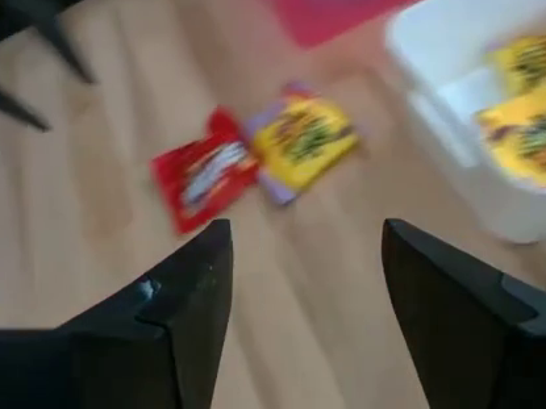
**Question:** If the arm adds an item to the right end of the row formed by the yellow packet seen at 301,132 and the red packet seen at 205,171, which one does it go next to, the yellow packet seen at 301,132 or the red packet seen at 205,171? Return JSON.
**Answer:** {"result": "the yellow packet"}

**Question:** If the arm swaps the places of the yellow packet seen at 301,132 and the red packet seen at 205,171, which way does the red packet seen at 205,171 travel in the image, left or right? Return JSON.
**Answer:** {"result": "right"}

